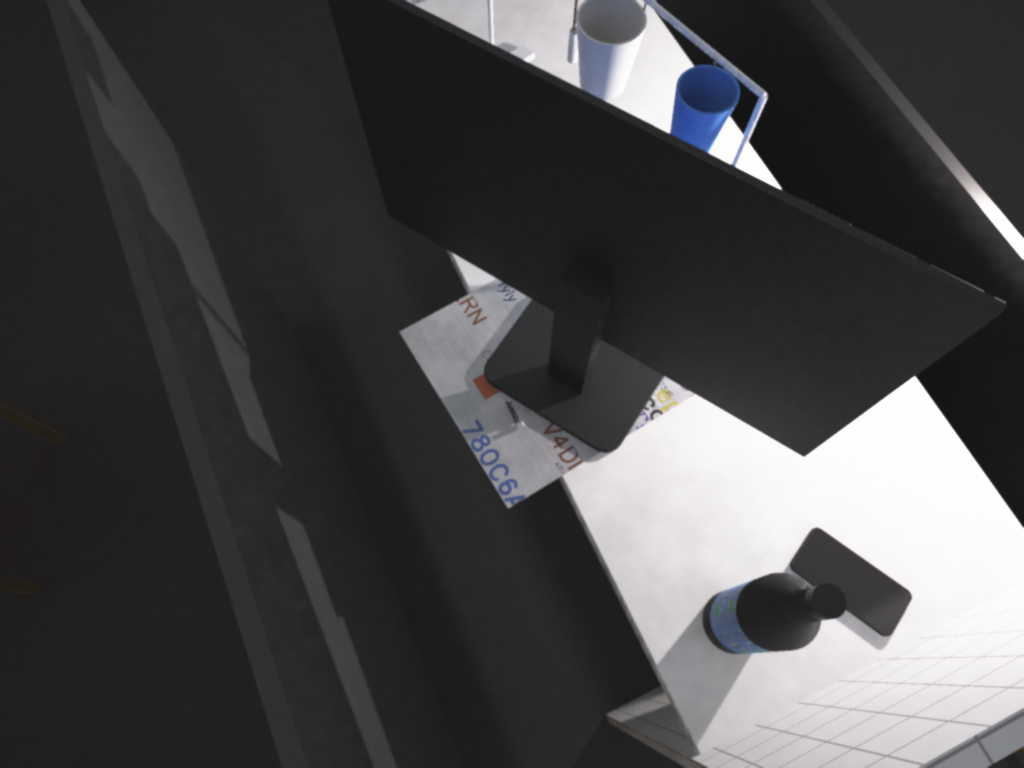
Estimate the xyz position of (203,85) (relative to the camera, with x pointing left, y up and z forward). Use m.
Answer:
(0.995, 0.963, 2.360)

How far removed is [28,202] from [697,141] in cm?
217.5

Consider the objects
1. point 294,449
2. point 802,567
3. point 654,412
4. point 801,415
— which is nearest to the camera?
point 801,415

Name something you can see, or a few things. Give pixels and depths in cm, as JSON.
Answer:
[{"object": "phone", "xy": [854, 579], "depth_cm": 92.2}, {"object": "cup", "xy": [608, 59], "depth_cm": 84.1}]

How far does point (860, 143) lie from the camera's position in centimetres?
116.5

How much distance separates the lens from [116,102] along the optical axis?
3.298ft

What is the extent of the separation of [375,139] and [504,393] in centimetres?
37.9

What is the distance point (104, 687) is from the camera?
171.0 cm

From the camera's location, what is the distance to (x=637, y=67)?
123.6 cm

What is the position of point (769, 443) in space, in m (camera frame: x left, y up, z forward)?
(-0.350, -0.081, 0.996)

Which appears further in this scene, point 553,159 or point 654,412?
point 654,412

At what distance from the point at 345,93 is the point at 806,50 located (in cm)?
158.2

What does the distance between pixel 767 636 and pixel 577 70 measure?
0.94 metres

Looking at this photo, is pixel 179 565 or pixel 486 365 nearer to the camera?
pixel 486 365

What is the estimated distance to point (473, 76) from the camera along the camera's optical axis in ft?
2.03

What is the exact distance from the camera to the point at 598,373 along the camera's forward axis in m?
1.02

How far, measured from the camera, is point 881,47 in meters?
2.40

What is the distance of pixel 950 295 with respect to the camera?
0.51 metres
